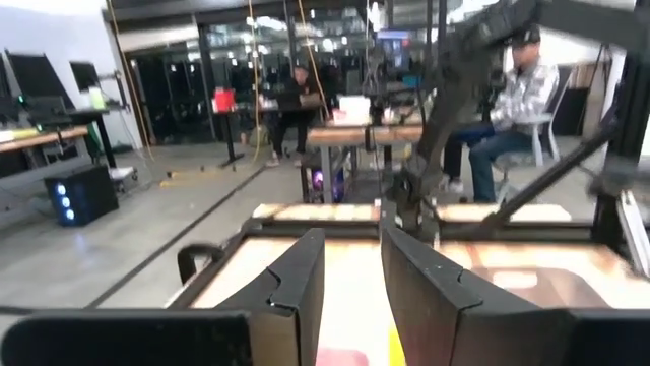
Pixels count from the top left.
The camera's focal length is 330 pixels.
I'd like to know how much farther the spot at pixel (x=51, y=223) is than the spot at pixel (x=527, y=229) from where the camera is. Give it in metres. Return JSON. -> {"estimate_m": 2.59}
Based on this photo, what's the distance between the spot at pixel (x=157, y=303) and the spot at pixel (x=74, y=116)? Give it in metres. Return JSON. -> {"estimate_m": 2.42}
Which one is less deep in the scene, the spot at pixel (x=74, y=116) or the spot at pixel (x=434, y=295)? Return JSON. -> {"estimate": "spot at pixel (x=434, y=295)"}
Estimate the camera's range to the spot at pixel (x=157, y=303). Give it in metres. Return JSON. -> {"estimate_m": 1.94}
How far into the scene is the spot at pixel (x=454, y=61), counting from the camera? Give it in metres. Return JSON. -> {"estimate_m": 0.49}
